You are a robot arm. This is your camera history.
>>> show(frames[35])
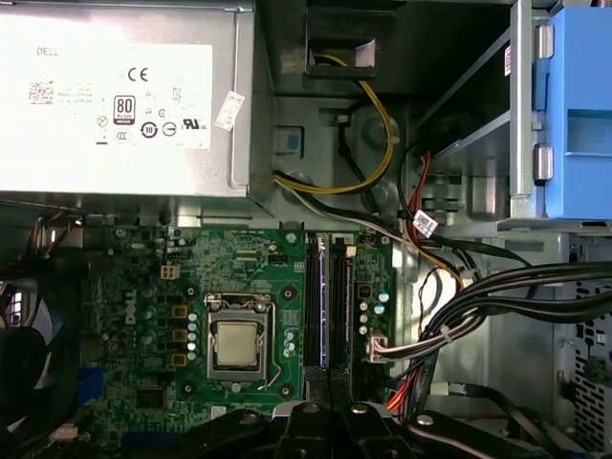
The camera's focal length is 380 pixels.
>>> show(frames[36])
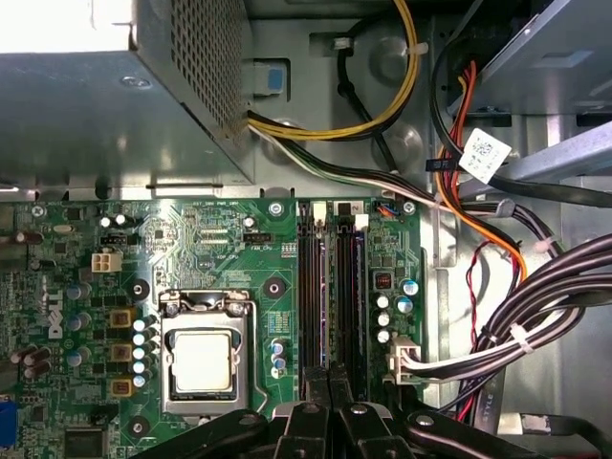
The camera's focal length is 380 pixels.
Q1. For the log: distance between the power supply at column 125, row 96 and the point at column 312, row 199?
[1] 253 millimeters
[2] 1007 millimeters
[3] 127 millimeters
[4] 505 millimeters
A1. [3]

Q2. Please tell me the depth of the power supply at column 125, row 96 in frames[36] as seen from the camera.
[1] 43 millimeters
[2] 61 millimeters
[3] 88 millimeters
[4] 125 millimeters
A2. [3]

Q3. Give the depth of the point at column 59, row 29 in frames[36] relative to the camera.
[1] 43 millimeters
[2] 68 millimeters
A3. [2]

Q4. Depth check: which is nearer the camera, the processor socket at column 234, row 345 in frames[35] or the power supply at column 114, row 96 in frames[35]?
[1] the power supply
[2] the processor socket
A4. [1]

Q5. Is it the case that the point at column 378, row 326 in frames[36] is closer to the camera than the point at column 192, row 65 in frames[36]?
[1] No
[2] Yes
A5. [1]

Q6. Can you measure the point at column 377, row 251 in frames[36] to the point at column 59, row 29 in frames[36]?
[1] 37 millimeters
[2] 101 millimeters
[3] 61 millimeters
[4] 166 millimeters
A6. [4]

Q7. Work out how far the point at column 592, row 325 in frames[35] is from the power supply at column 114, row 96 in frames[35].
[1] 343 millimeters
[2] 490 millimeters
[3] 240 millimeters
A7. [1]

